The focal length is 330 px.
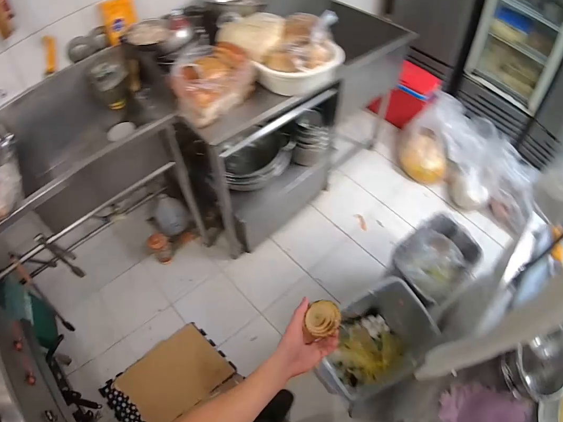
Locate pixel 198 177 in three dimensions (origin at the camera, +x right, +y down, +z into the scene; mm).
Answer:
(-368, -146, 1414)

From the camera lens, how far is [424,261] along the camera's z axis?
1.139 metres

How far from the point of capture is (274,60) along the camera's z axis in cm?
91.5

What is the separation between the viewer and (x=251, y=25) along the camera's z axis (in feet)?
3.111

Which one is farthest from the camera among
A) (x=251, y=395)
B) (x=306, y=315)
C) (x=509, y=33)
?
(x=509, y=33)

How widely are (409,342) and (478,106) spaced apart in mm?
1515

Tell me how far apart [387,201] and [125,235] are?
1495 millimetres

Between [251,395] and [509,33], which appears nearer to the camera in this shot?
[251,395]

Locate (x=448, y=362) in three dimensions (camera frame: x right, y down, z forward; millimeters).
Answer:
(352, 333, 578)

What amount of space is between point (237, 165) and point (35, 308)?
110.6 centimetres

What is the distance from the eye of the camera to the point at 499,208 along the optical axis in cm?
162.9

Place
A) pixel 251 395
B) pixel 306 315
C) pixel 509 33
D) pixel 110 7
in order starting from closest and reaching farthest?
pixel 251 395, pixel 306 315, pixel 110 7, pixel 509 33

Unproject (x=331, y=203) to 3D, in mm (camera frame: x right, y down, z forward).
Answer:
(272, -38, 1768)

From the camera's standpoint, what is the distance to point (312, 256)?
5.277 feet

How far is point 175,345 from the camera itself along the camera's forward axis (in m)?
1.326

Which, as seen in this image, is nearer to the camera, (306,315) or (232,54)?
(306,315)

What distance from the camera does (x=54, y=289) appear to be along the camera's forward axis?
57.81 inches

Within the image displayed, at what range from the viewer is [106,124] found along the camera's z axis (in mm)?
1094

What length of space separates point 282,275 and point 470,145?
4.361 ft

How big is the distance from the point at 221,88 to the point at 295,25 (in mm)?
345

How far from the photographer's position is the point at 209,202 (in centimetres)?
145.5

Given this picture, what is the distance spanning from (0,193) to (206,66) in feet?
2.435

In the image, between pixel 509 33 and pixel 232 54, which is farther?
pixel 509 33
